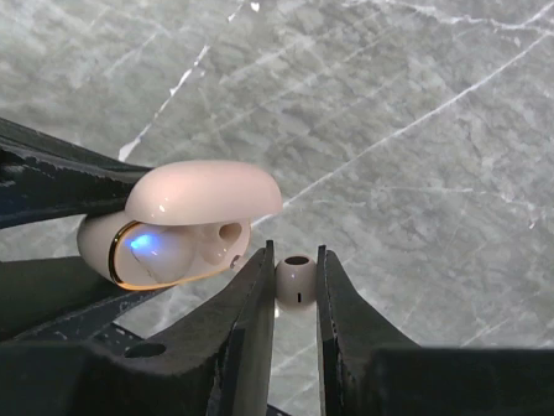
distance to the spot at pixel (552, 305) minus distance to the spot at pixel (278, 131)	114 millimeters
farther item, the spot at pixel (193, 195) vs the spot at pixel (461, 268)	the spot at pixel (461, 268)
the spot at pixel (158, 238) distance to camera	140 millimeters
the spot at pixel (196, 207) range from camera	130 millimeters
